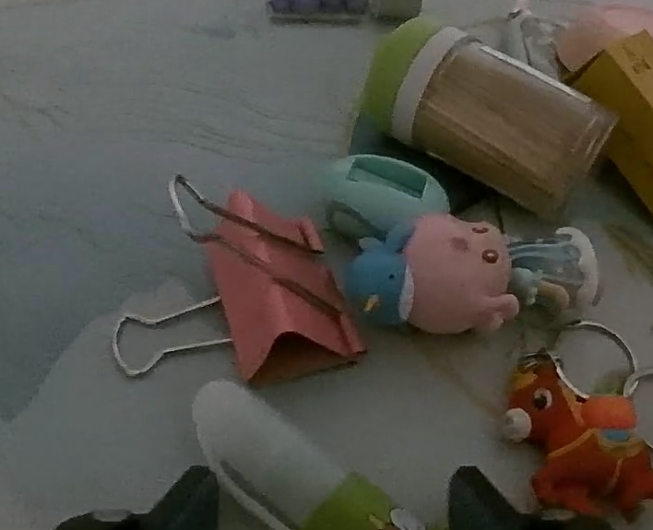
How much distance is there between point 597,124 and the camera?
0.20 m

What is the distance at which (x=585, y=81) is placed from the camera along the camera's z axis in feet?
0.71

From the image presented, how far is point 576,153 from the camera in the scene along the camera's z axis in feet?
0.64

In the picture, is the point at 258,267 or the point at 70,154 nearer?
the point at 258,267

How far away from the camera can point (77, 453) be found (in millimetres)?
166

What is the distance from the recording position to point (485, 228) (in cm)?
18.5

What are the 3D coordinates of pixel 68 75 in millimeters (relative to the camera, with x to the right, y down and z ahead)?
(-104, -79, 265)

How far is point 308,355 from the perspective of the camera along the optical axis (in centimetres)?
18.3

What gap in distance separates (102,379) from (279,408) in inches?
1.92

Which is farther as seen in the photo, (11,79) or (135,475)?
(11,79)

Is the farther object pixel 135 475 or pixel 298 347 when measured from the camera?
pixel 298 347

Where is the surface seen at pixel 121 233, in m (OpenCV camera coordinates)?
(-0.064, -0.011, 0.212)

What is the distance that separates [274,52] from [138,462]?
17.7 cm

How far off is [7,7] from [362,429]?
0.27m

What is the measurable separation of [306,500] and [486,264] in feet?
0.25

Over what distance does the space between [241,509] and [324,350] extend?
0.05 metres

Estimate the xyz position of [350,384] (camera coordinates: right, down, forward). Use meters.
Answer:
(0.006, 0.031, 0.183)

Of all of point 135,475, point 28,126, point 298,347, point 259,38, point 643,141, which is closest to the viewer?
point 135,475

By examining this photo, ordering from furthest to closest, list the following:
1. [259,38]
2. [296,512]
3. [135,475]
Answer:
[259,38] > [135,475] > [296,512]

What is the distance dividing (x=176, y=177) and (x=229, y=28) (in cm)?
9.4

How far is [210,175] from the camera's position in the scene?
9.03 inches

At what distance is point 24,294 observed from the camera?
0.646 feet

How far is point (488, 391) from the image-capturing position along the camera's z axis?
18.3 centimetres
